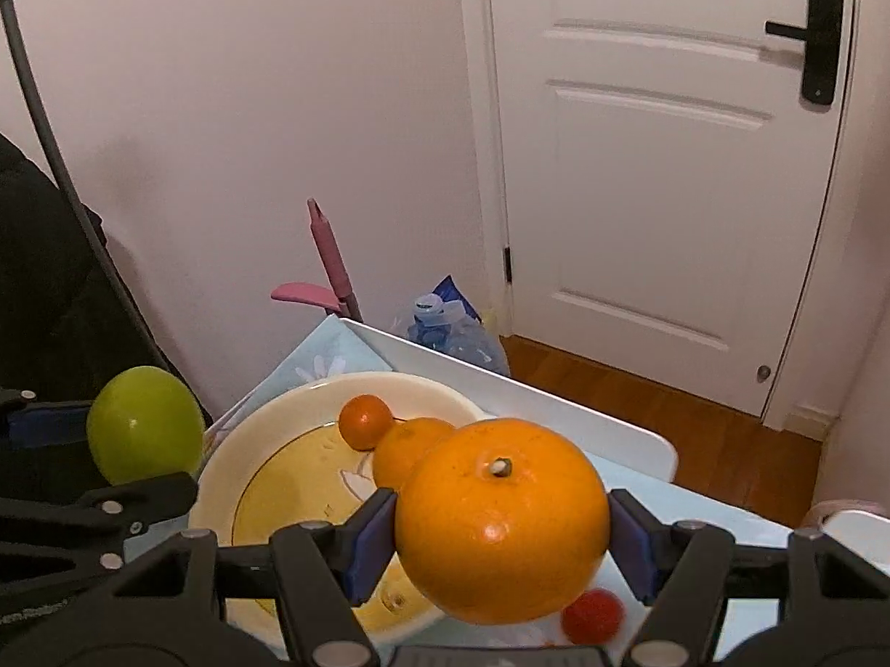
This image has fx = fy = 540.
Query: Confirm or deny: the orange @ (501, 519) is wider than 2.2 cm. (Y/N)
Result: Y
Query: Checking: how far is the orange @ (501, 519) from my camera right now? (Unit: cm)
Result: Roughly 11.7 cm
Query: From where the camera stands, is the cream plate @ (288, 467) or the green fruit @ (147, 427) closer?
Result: The green fruit
